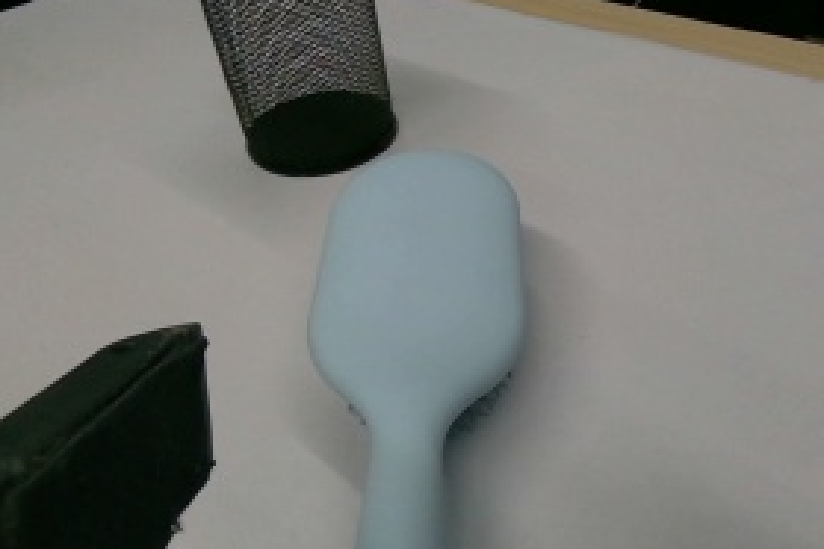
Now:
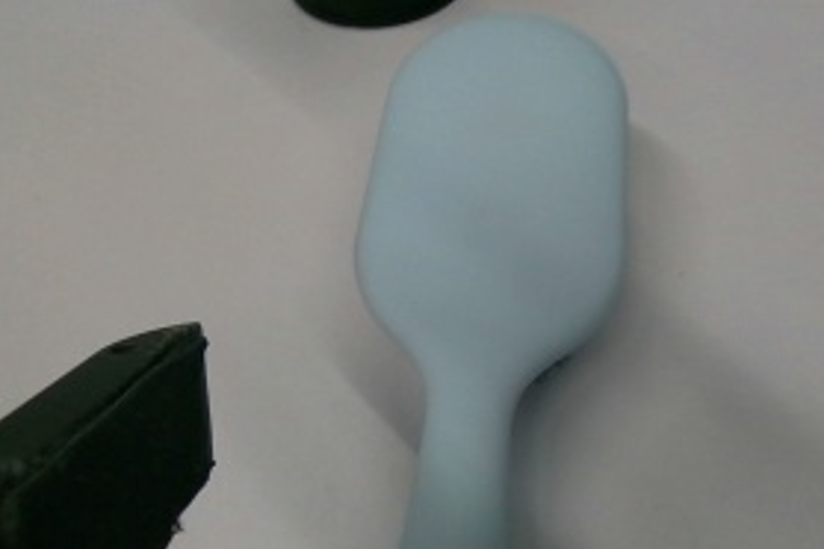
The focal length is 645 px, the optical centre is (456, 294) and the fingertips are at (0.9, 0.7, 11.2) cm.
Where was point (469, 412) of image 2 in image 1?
[404, 442]
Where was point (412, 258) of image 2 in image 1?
[352, 326]
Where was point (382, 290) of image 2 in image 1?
[331, 355]
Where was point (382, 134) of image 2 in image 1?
[325, 242]
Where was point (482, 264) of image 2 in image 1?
[409, 324]
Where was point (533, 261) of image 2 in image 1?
[449, 319]
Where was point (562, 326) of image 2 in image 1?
[479, 367]
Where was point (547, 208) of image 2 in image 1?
[458, 279]
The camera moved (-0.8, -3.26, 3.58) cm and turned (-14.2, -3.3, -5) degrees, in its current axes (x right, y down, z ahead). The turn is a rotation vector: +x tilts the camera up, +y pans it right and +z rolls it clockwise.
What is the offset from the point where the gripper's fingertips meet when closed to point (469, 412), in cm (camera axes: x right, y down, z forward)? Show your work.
Match in image 1: (404, 442)
Lens distortion: small
With the camera's turn undone = (404, 442) rotated by (14.2, 3.3, 5) degrees = (437, 276)
Disparity in y = 276 - 412 = -136 px
Pixels from centre = 276 - 294 = -18 px
Depth = (focal length * move down - pixels from centre * move ahead) / disparity = (645 * (-3.26) - (-18) * 3.58) / (-136) = (-2102.7 - (-64.44)) / (-136) = -2038.26 / (-136) = 15.0 cm
Right of the camera = (x - centre x) * depth / focal length = (469 - 456) * 15.0 / 645 = 0.3 cm
Down from the camera = (y - centre y) * depth / focal length = (412 - 294) * 15.0 / 645 = 2.7 cm
Offset = (right, down, depth) - fingertips = (0.3, 2.7, 15.0) - (0.9, 0.7, 11.2) = (-0.6, 2.0, 3.8) cm
Between the fingers? no
